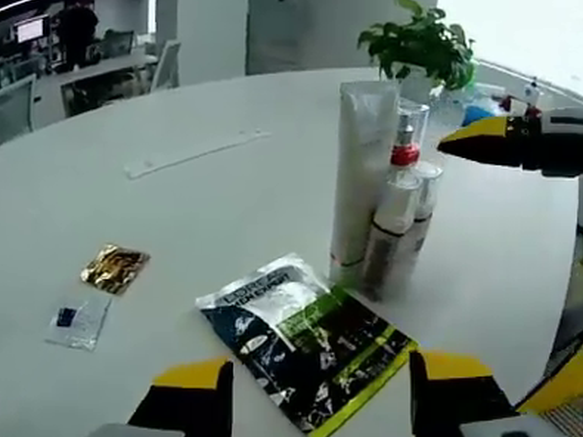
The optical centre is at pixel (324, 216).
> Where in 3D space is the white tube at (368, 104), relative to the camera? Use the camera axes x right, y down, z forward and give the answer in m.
(0.032, -0.071, 0.198)
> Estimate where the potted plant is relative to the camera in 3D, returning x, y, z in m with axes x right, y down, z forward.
(0.315, -0.483, 0.829)
